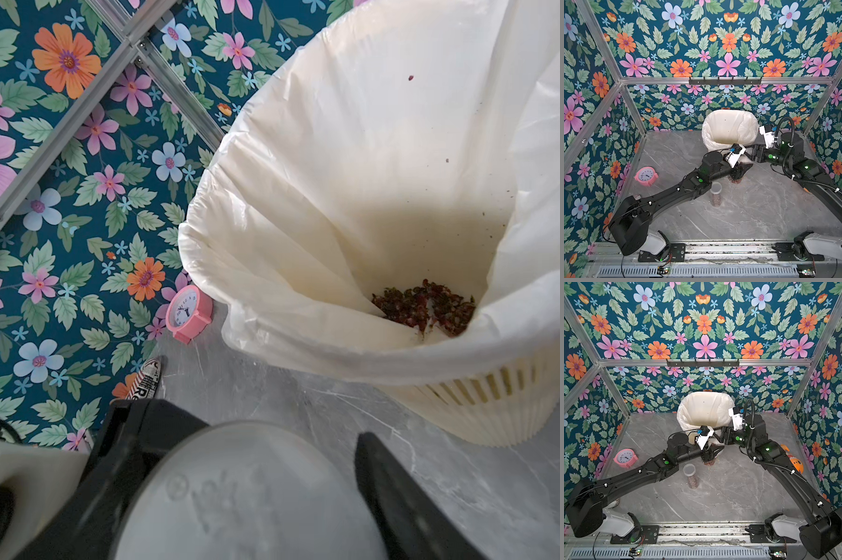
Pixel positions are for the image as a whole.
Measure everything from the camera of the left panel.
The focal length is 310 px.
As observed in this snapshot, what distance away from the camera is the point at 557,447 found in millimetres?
316

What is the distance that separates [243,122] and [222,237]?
97 mm

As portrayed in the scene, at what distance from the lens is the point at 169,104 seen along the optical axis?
700 mm

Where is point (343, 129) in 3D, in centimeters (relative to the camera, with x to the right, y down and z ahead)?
(5.8, -13.4, 30.9)

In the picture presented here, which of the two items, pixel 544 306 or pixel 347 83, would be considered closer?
pixel 544 306

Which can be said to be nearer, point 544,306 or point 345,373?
point 544,306

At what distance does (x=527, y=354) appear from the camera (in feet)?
0.370

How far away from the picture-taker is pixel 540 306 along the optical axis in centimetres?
10.3

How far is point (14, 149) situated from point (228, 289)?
589 mm

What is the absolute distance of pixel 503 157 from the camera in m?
0.259

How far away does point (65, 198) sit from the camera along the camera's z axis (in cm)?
58.4

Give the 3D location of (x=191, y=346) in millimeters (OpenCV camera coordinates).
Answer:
(-189, 131, 644)

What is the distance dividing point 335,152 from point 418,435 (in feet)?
0.980

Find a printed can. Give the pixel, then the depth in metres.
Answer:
[147,377], 0.620 metres

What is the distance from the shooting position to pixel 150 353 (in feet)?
2.576

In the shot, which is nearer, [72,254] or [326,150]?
[326,150]

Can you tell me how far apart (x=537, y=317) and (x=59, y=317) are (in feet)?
2.481

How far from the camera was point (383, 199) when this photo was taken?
350 mm
